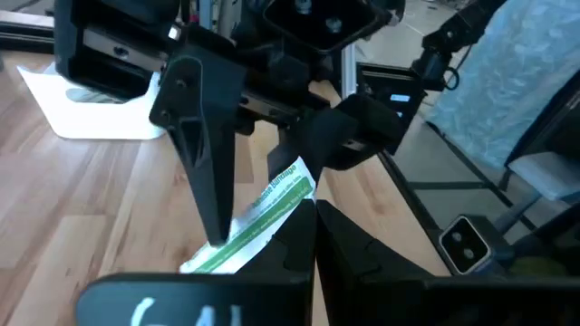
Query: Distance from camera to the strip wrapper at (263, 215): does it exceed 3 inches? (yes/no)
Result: Yes
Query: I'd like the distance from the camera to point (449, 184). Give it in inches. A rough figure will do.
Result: 75 inches
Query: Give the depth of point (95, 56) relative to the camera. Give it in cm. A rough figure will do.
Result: 14 centimeters
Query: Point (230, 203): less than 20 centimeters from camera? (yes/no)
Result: Yes
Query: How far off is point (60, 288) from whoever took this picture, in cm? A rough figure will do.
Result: 22 centimeters
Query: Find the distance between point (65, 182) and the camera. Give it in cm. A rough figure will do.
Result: 29 centimeters
